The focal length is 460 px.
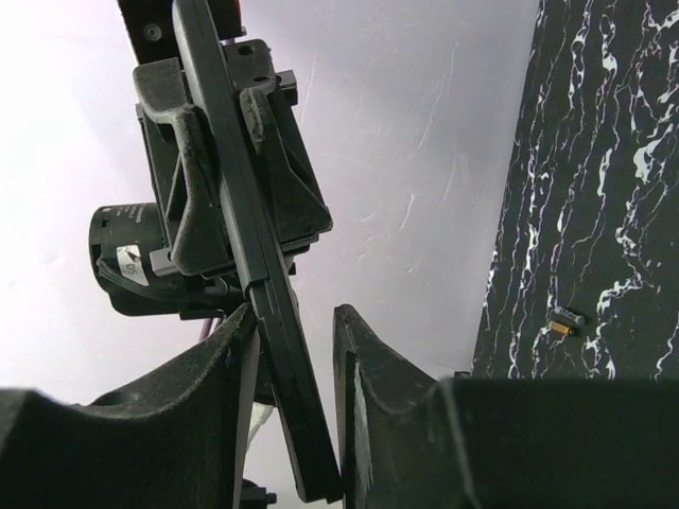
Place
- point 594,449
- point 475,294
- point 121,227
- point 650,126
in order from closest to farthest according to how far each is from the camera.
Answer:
1. point 594,449
2. point 121,227
3. point 650,126
4. point 475,294

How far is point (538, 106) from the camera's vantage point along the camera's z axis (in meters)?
0.669

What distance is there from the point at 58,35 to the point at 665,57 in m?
0.732

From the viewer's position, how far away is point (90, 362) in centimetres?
69.7

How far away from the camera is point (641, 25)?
50.0 centimetres

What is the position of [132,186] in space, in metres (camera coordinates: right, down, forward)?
(-0.306, -0.101, 0.664)

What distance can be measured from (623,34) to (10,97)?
781 mm

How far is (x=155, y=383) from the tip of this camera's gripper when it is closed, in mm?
70

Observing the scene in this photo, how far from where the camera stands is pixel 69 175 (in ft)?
2.126

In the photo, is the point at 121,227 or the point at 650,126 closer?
the point at 121,227

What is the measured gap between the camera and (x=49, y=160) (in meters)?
0.640

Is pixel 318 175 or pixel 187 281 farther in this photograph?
pixel 318 175

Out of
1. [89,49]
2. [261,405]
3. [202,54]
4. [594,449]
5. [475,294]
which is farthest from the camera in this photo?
[475,294]

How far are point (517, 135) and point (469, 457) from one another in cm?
75.1

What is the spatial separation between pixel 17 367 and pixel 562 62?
35.61 inches

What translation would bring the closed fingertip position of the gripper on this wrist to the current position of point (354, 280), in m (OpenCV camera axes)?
(0.038, 0.023, 0.593)

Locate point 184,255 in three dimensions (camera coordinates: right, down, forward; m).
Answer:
(-0.059, 0.000, 0.171)

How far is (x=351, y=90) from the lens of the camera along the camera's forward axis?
0.691 meters

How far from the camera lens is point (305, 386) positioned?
4.31 inches

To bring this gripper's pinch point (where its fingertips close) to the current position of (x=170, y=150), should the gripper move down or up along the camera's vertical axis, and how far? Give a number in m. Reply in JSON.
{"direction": "up", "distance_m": 0.065}

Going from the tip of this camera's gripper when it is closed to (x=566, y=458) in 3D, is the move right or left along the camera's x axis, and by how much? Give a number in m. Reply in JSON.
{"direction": "right", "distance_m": 0.030}

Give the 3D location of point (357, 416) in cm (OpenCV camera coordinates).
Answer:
(0.4, 3.5, 9.8)

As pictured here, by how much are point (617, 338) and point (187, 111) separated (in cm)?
50.1

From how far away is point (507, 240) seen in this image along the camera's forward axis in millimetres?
707

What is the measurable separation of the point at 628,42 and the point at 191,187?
0.567 meters

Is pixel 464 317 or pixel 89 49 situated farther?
pixel 464 317

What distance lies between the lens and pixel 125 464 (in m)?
0.052
